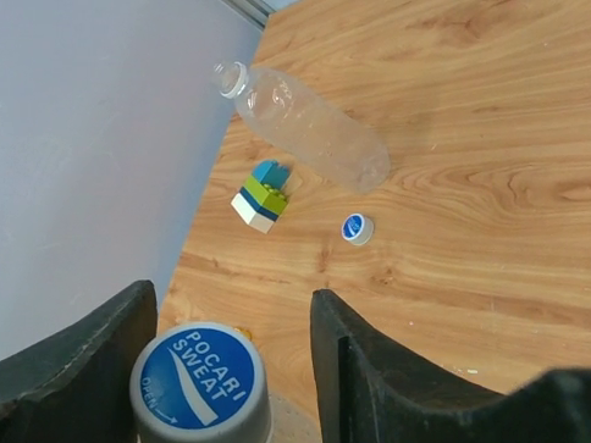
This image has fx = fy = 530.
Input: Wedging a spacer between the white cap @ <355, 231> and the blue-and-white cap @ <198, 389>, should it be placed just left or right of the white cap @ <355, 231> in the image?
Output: left
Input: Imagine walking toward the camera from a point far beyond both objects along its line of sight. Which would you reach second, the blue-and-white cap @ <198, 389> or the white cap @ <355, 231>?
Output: the blue-and-white cap
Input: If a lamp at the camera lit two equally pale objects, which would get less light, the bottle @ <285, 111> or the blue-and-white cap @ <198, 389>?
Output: the bottle
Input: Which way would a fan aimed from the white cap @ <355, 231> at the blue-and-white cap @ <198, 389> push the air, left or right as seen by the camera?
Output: left
